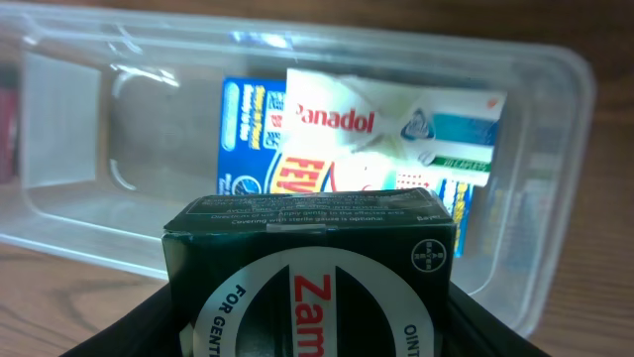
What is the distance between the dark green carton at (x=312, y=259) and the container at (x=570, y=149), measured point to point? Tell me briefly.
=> Straight line: 233 mm.
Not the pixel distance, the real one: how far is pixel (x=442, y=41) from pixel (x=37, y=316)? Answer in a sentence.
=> It's about 444 mm.
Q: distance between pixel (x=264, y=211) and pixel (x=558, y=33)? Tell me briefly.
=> Best guess: 241 mm.
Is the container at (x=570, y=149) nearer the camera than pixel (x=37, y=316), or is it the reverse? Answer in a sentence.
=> The closer one is the container at (x=570, y=149).
